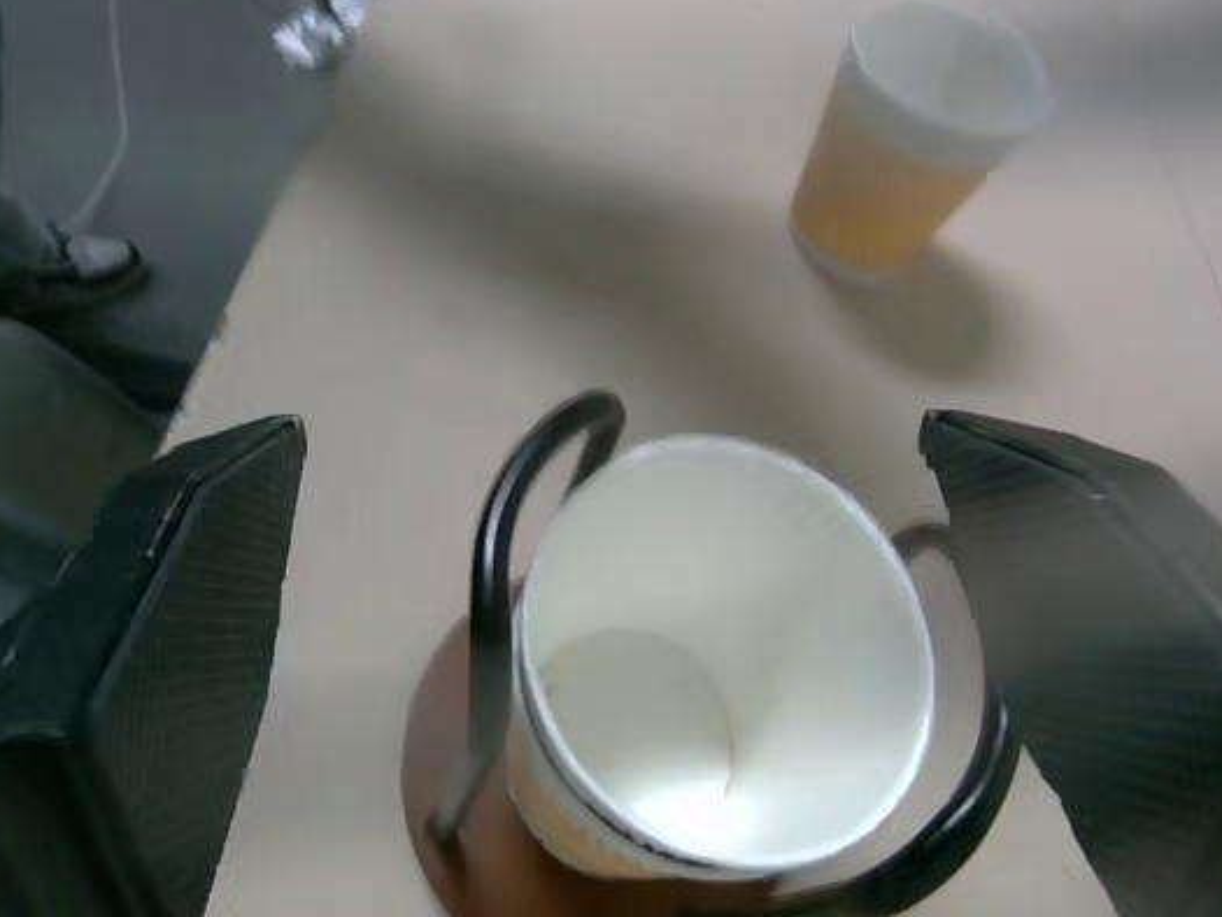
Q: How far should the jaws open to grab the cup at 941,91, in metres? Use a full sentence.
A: The span of the cup at 941,91 from edge to edge is 0.06 m.
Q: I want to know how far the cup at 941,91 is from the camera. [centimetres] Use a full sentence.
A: Seen from the camera, the cup at 941,91 lies at a depth of 31 cm.
